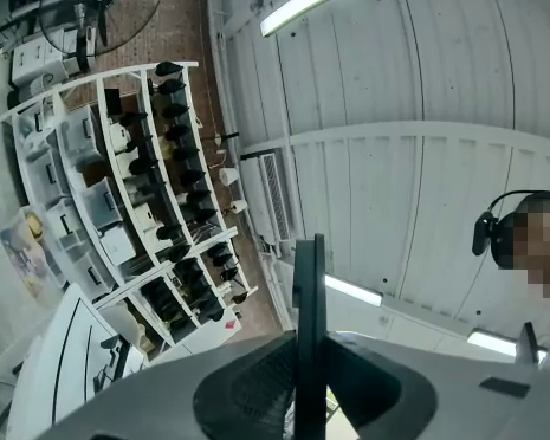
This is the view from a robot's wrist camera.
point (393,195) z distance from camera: 1.60 metres.
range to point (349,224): 2.15 metres.
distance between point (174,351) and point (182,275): 1.19 metres.
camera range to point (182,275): 2.06 metres.
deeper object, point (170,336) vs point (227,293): Point (227,293).
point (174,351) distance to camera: 2.02 metres.
